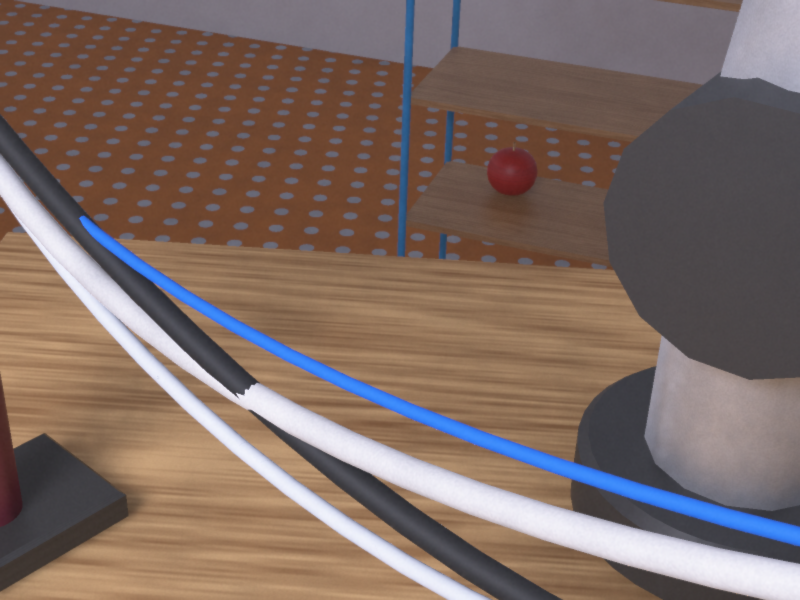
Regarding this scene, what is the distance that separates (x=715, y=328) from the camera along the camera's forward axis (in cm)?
41.4

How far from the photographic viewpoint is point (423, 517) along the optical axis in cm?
28.9

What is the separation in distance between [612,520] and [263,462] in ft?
0.619

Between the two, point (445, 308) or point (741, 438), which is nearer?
point (741, 438)

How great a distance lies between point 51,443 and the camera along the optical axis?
0.513 m

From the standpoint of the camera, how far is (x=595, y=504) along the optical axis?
47.8cm

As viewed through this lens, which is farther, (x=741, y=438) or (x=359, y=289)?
(x=359, y=289)

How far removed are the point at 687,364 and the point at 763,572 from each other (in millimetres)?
235

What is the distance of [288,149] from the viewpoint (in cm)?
231.3

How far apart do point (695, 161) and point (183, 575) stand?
24.2 cm

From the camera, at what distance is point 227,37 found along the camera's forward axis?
279.7 centimetres

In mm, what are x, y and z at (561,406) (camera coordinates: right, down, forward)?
(74, 49, 571)

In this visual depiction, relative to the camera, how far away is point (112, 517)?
49.0cm

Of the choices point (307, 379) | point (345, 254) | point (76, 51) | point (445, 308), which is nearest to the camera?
point (307, 379)

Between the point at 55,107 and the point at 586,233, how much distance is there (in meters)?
1.380

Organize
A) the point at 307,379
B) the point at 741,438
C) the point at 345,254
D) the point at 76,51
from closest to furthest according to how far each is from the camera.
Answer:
1. the point at 741,438
2. the point at 307,379
3. the point at 345,254
4. the point at 76,51

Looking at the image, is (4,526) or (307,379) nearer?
(4,526)

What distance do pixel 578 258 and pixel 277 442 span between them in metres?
0.890

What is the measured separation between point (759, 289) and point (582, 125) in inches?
36.78

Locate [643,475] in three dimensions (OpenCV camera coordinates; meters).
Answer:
(0.093, 0.067, 0.476)

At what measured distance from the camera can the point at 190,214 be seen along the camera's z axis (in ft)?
6.848

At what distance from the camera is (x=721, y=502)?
464 mm

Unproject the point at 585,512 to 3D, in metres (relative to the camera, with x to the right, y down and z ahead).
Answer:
(0.072, 0.083, 0.488)
